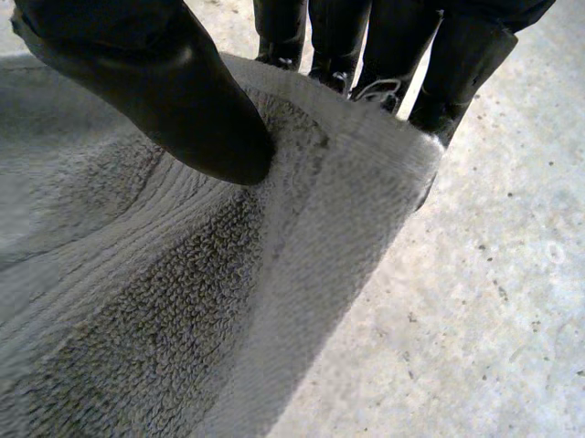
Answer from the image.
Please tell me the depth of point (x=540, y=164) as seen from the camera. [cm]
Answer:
74.7 cm
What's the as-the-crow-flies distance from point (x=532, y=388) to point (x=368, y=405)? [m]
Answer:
0.274 m
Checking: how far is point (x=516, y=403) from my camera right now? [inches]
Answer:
21.3 in
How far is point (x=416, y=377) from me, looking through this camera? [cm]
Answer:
52.4 cm
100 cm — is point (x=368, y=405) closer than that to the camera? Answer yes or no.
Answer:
Yes
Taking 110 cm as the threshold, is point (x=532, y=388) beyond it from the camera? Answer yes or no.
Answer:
No
